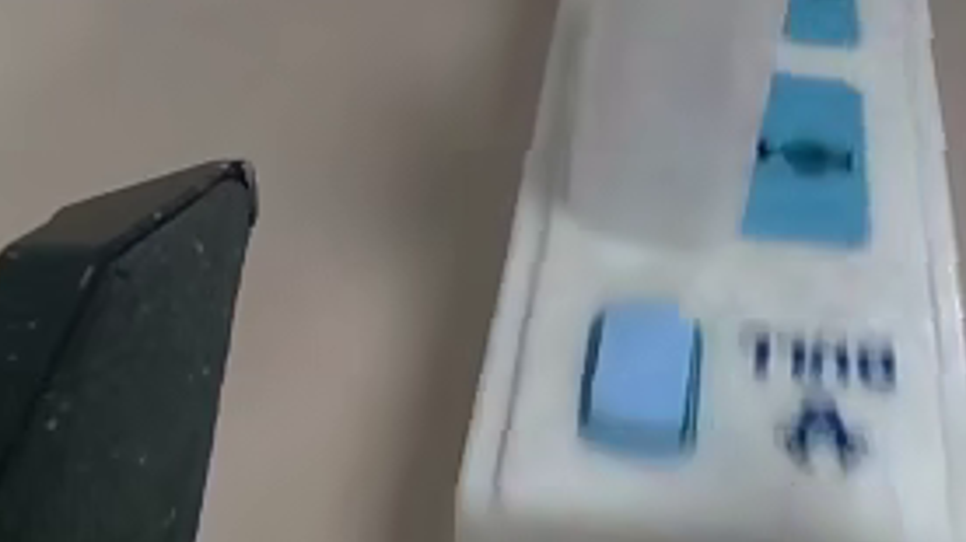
The physical width of the switch located at column 638, row 372 comes out to 0.5 inches.
From one end to the other, the switch located at column 638, row 372 is roughly 0.7 inches.
The distance between the lens and the switch located at column 638, row 372 is 6.0 inches.
